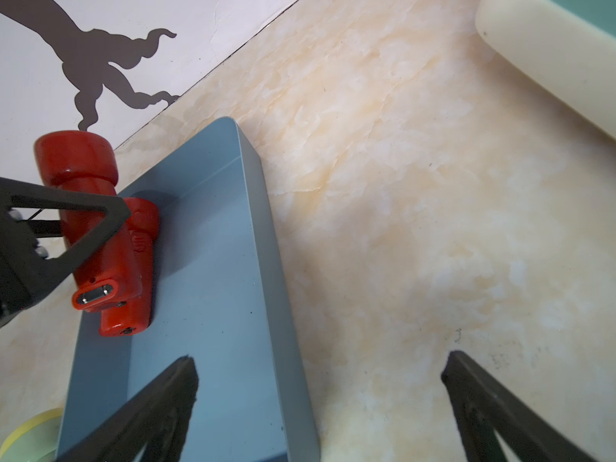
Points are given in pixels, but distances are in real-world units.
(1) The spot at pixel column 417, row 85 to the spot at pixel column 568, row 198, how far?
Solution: Approx. 126 millimeters.
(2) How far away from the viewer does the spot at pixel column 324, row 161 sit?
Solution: Approx. 219 millimeters.
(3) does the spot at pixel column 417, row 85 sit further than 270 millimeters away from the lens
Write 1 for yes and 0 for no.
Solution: 0
